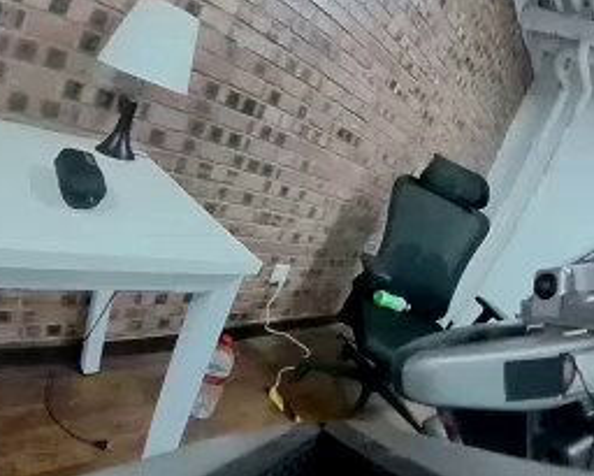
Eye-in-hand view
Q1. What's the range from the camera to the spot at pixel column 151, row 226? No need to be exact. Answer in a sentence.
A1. The camera is 0.5 m from the spot at pixel column 151, row 226.

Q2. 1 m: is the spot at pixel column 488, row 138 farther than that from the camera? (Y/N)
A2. Y

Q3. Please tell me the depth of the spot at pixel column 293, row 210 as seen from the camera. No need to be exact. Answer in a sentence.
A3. I'd say 1.4 m.

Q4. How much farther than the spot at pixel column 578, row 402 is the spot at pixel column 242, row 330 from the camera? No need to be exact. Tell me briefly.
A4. 1.5 m.

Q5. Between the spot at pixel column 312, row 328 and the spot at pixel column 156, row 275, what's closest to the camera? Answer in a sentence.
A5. It's the spot at pixel column 156, row 275.

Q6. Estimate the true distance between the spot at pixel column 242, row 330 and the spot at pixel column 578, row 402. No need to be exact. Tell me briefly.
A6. ~1.6 m

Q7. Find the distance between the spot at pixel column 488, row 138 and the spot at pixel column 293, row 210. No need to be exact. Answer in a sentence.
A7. My estimate is 1.7 m.

